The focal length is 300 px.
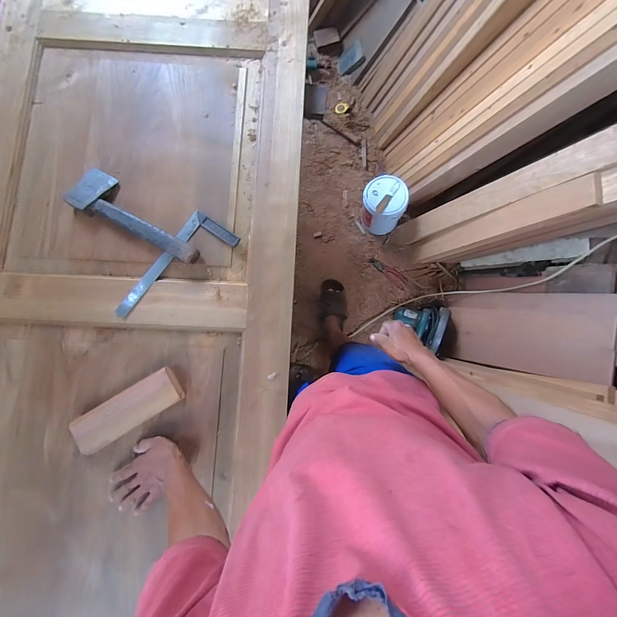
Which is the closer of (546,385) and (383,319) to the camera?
(546,385)

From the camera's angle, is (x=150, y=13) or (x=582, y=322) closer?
(x=150, y=13)

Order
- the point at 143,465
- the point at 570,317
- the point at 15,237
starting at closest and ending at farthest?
1. the point at 143,465
2. the point at 15,237
3. the point at 570,317

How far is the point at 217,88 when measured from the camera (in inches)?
30.22

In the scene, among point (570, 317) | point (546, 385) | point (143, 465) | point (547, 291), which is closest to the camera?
point (143, 465)

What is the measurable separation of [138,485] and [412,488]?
615 mm

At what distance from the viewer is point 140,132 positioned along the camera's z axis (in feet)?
2.457

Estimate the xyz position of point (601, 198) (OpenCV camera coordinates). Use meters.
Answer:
(0.759, -0.284, 0.778)

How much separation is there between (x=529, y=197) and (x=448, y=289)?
57.1 cm

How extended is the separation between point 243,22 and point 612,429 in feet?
4.408

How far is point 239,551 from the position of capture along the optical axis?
275 millimetres

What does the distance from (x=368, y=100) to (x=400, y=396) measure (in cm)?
149.9

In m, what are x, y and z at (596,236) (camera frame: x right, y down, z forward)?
(0.996, -0.249, 1.041)

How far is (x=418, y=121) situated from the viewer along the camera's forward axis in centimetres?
123.7

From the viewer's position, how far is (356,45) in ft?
4.540

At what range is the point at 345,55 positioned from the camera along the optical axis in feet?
4.695

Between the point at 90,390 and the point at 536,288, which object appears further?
the point at 536,288

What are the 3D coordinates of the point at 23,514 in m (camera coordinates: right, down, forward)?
(-0.583, 0.420, 0.614)

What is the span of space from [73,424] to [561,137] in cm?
169.1

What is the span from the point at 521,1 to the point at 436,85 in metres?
0.328

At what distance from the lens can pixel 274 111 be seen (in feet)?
2.485

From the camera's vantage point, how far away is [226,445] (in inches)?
26.00

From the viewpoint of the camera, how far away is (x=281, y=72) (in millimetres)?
770
